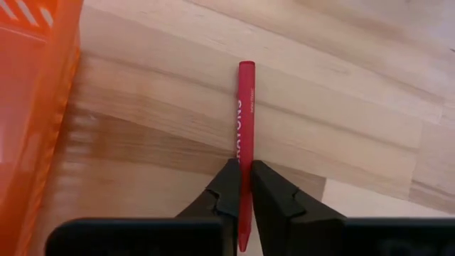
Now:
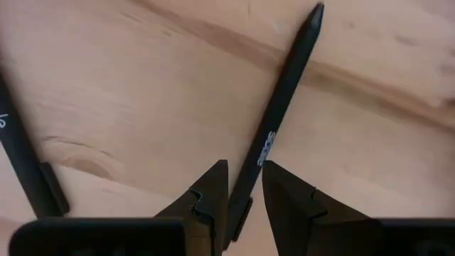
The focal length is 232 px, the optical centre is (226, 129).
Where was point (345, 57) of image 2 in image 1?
out of view
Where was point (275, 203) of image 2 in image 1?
on the gripper
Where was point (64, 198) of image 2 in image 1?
out of view
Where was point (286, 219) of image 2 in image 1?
on the gripper
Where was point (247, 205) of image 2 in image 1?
out of view
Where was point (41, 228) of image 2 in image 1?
on the gripper
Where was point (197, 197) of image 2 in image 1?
on the gripper
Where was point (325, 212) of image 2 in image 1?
on the gripper
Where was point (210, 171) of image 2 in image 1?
on the gripper
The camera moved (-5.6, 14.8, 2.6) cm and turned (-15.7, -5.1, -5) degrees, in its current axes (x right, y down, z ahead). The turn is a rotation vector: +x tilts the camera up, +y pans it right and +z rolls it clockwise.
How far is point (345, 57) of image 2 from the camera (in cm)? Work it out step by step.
Same point in image 1: out of view, so can't triangulate
Depth by eye ≈ 11.5 cm
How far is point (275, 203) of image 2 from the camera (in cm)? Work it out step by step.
Same point in image 1: it moves with the camera, so can't triangulate
Depth by eye ≈ 8.7 cm
